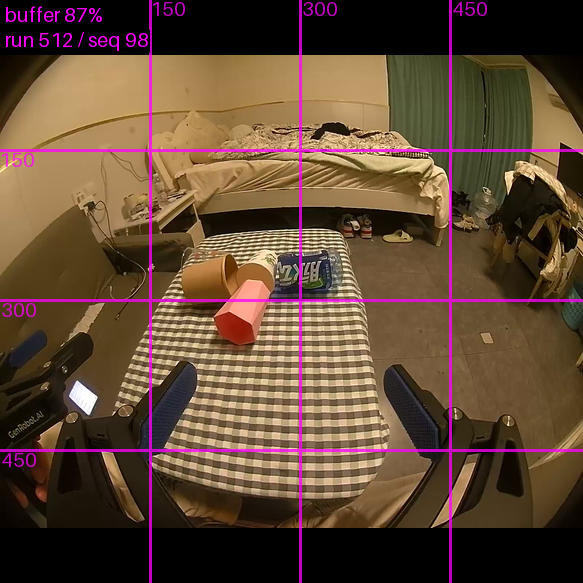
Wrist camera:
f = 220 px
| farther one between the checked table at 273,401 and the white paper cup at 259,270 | the white paper cup |
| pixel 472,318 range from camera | 94.2cm |
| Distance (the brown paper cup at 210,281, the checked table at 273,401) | 21.4cm |
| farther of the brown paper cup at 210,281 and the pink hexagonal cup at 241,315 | the brown paper cup |
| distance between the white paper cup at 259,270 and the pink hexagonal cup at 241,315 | 10.5cm |
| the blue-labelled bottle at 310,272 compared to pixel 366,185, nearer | the blue-labelled bottle at 310,272 |
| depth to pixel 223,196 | 139.9cm |
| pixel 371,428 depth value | 23.0cm |
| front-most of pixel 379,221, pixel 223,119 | pixel 379,221 |
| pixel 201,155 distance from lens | 143.8cm |
